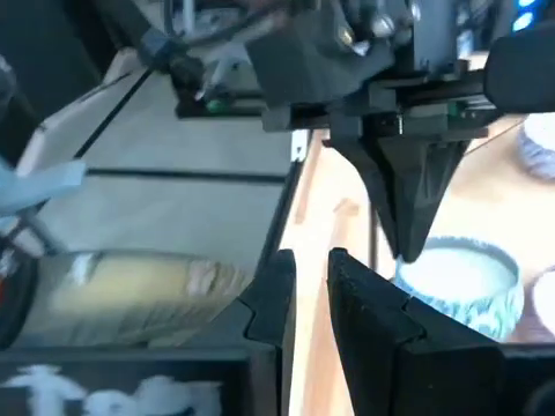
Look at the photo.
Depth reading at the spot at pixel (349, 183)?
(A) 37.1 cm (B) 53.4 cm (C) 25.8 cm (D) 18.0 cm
B
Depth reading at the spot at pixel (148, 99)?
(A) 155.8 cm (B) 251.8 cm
B
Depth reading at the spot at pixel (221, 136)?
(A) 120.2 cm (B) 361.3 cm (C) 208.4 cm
C
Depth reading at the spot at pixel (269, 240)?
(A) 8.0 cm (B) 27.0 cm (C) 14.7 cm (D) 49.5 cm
D
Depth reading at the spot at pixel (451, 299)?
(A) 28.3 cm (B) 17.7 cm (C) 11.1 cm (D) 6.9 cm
B
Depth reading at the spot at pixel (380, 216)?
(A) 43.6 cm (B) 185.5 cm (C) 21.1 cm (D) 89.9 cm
C
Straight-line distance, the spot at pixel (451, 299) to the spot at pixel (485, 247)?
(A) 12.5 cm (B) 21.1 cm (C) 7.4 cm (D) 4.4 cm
D
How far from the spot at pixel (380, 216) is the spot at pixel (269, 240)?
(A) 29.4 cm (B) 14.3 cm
A
